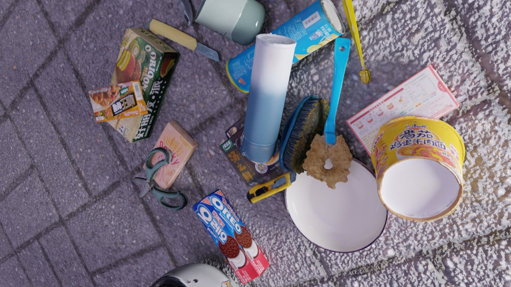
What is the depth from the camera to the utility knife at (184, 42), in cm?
77.7
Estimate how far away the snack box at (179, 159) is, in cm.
86.8
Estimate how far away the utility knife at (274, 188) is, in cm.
72.6
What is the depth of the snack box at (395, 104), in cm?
59.2
